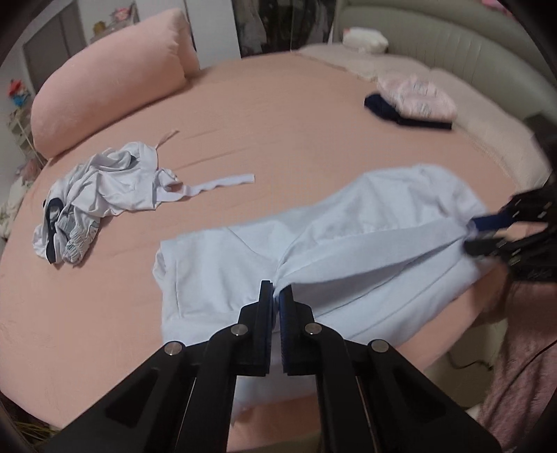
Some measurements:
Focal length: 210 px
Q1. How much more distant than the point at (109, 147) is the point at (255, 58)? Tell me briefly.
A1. Close to 48.7 cm.

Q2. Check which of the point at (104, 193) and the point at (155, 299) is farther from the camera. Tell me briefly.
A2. That's the point at (104, 193).

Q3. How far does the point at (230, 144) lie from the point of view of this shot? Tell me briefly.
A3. I'd say 34.2 cm.

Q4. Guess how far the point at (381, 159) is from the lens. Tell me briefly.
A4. About 29.4 cm from the camera.

